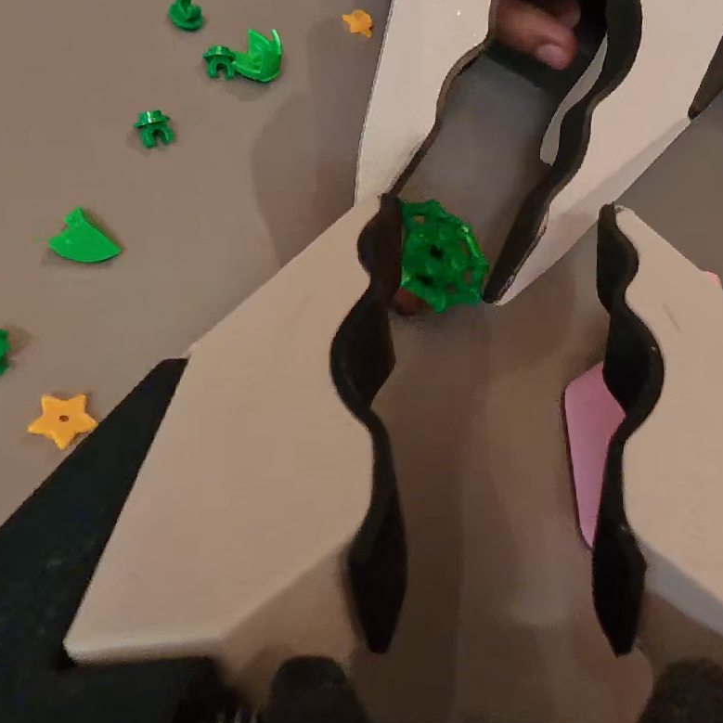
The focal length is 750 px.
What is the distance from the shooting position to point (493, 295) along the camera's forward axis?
0.561 ft

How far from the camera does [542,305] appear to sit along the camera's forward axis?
20.9cm

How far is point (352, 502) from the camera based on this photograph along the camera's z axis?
7.9cm

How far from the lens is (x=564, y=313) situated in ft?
0.69

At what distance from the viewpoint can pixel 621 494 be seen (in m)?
0.07

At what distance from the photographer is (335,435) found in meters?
0.09

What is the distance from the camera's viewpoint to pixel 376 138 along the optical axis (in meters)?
0.16

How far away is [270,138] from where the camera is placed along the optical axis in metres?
0.19

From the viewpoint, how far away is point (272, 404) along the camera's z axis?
9.2 cm
